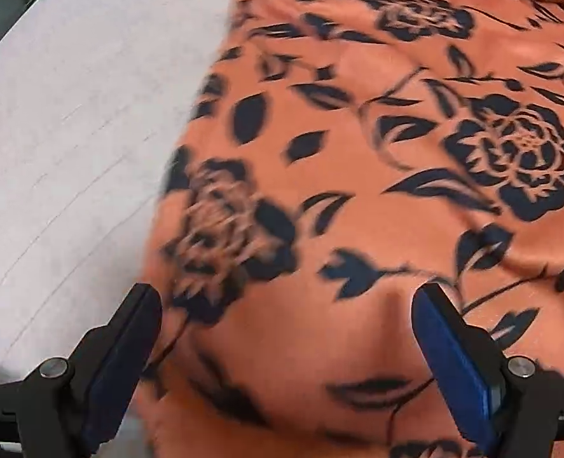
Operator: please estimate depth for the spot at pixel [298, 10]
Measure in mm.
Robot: 208 millimetres.
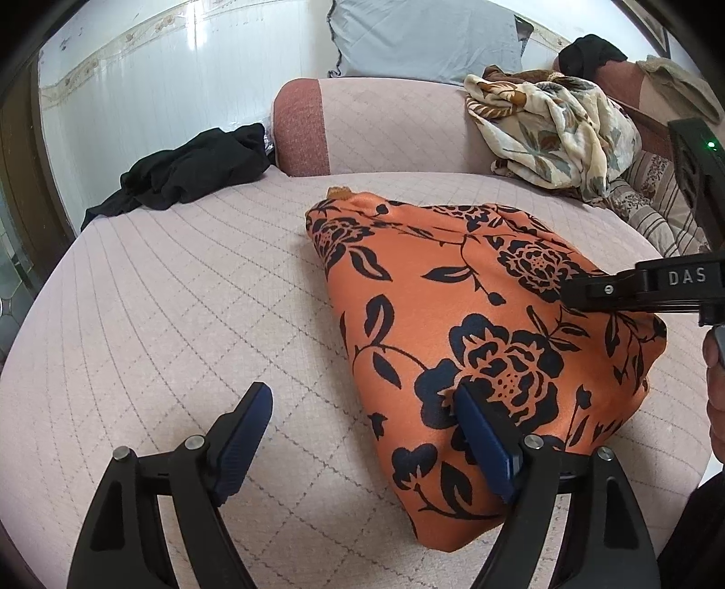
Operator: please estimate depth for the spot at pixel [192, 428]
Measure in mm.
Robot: 137 millimetres.
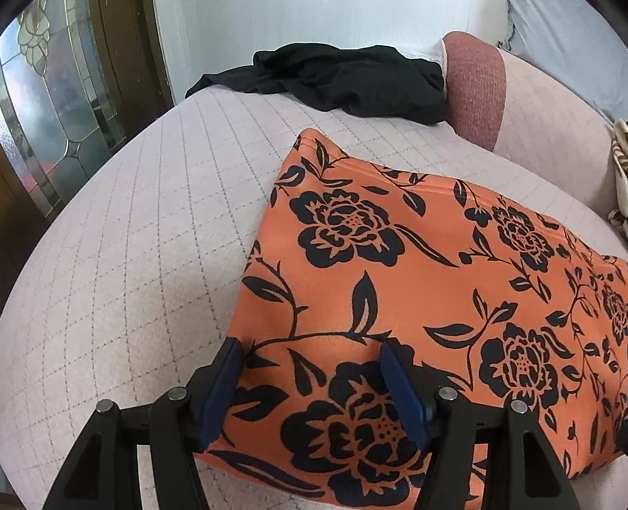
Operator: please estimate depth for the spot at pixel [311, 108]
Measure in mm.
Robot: 353 millimetres.
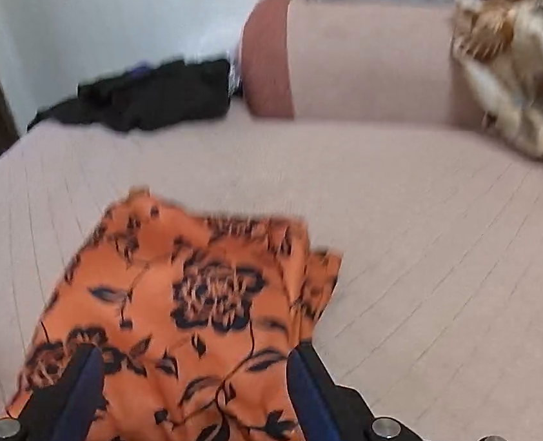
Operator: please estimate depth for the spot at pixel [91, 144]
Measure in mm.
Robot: 688 millimetres.
